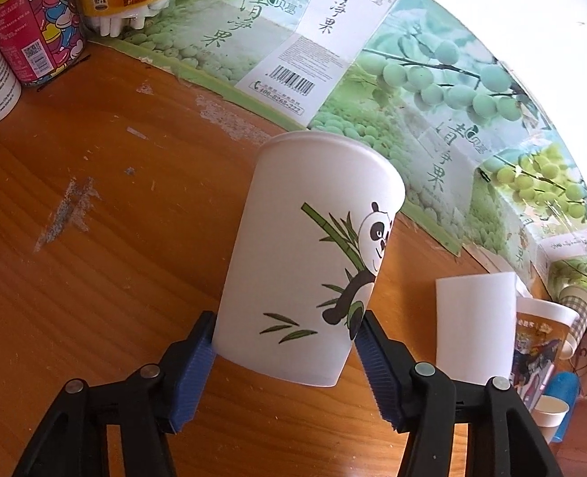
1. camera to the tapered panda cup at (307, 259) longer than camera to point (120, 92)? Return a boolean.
false
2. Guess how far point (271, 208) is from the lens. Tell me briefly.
The depth of point (271, 208) is 3.6 in.
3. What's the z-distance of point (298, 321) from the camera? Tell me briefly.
The estimated depth of point (298, 321) from the camera is 3.3 in.
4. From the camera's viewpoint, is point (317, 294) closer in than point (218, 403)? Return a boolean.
true
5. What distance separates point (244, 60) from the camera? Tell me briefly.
From the viewpoint of this photo, point (244, 60) is 6.8 in away.
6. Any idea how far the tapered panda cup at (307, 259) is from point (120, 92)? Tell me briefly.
The tapered panda cup at (307, 259) and point (120, 92) are 6.8 in apart.
